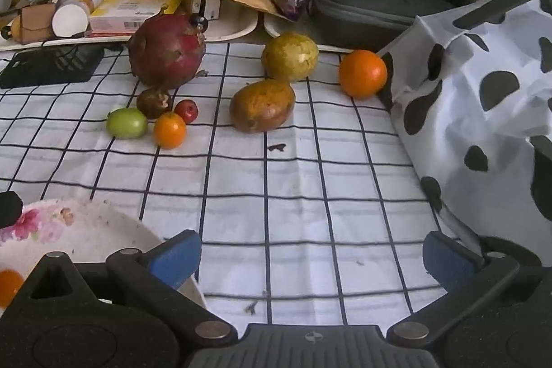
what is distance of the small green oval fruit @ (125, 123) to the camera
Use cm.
25.7

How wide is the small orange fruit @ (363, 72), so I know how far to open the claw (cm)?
5.2

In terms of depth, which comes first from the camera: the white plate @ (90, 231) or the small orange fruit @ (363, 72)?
white plate

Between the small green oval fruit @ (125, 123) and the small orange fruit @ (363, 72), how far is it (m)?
0.231

